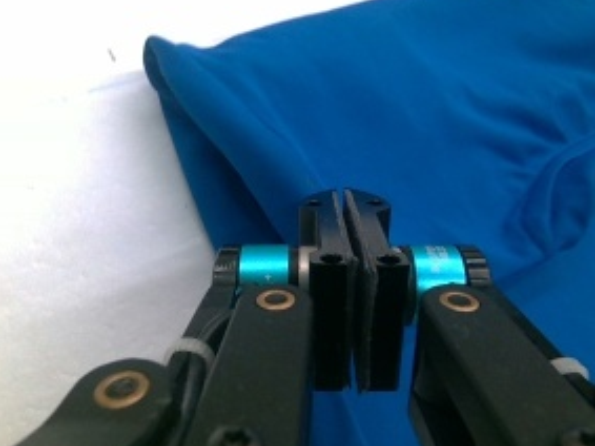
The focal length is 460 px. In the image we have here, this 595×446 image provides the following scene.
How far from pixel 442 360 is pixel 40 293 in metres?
0.10

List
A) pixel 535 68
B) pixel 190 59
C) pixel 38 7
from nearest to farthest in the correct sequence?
pixel 190 59 → pixel 38 7 → pixel 535 68

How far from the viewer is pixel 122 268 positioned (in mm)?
123

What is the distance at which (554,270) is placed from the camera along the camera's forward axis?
17.2cm

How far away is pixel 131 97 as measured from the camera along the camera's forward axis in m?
0.15

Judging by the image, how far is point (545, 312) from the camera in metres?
0.16

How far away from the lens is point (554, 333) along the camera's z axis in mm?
160

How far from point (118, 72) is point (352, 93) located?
0.08 m

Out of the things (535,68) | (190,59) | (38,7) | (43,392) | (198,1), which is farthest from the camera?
(535,68)

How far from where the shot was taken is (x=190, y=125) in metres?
0.14

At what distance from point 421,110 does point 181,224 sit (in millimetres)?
100

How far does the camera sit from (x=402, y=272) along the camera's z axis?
3.18 inches

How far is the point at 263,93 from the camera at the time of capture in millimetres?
146

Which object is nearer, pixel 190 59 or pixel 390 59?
pixel 190 59

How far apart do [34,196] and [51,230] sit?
0.037 ft

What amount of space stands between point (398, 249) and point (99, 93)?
11.0 centimetres

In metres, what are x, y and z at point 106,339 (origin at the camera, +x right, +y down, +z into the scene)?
(-0.048, 0.029, 0.115)

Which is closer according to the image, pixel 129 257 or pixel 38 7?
pixel 129 257

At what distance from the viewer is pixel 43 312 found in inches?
4.45

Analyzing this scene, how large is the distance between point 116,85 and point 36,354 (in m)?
0.09

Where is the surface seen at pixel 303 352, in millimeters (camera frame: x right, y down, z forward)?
(1, 18, 63)

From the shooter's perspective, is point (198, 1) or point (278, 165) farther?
point (198, 1)

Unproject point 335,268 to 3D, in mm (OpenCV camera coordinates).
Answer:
(7, 8, 83)
